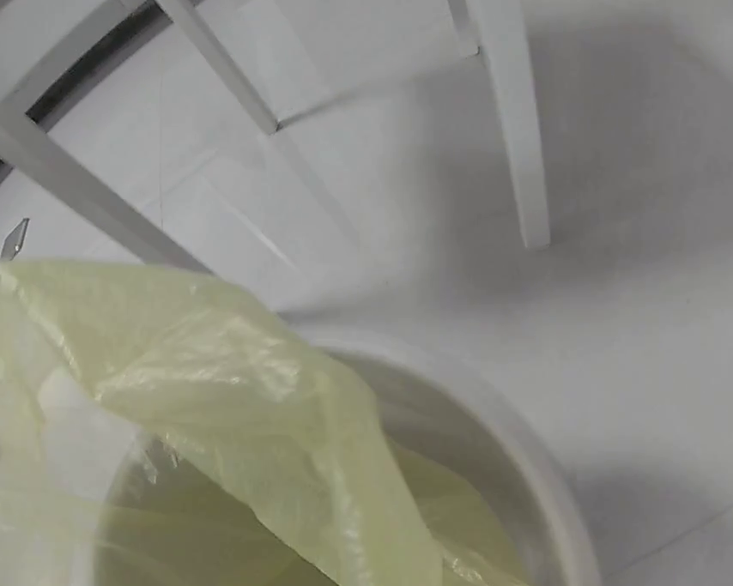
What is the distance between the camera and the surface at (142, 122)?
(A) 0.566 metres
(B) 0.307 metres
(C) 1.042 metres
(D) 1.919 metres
(C) 1.042 metres
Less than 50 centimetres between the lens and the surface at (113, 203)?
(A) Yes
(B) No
(A) Yes
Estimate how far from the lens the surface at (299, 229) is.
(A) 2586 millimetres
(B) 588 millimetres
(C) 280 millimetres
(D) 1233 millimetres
(B) 588 millimetres
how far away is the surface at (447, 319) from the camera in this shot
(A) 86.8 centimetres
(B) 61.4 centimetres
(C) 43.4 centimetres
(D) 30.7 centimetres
(C) 43.4 centimetres
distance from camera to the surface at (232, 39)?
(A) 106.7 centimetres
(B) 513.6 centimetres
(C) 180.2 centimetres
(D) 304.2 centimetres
(A) 106.7 centimetres
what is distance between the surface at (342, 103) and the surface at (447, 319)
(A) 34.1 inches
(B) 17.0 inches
(B) 17.0 inches
